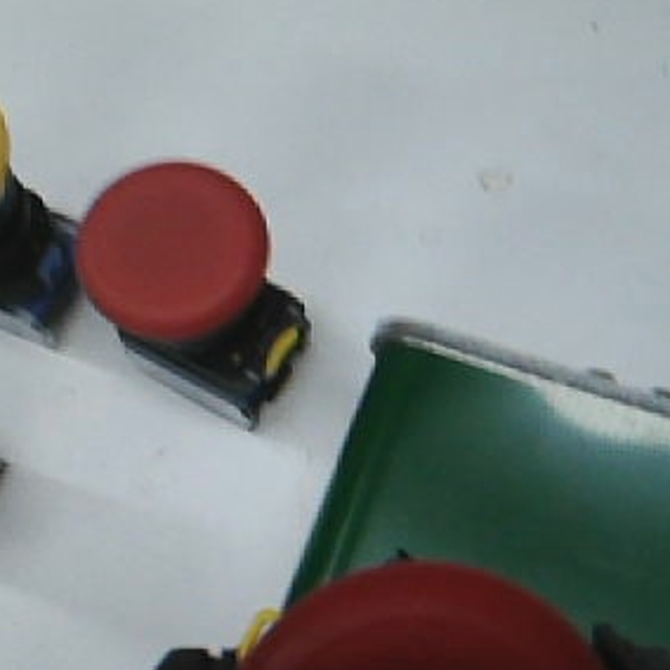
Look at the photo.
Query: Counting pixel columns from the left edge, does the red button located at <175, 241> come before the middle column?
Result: yes
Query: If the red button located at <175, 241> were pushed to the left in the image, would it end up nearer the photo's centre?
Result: no
